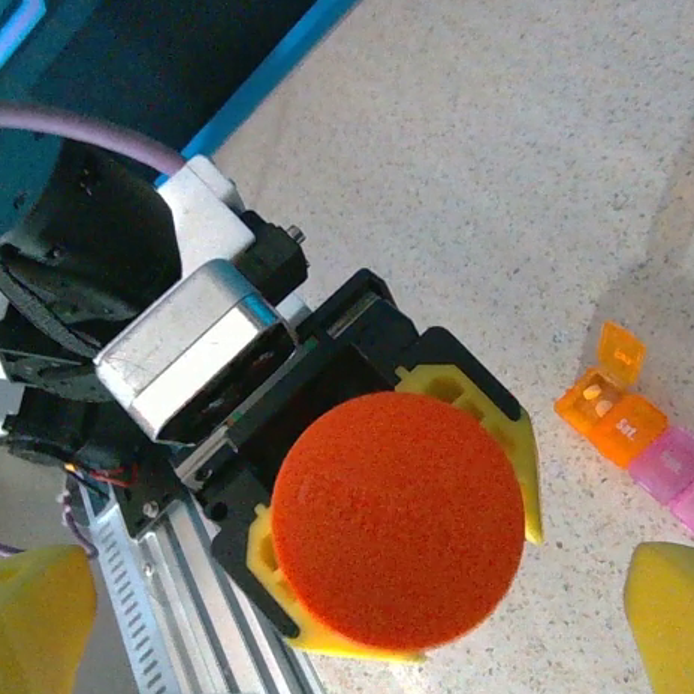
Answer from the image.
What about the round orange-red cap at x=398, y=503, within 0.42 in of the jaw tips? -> No.
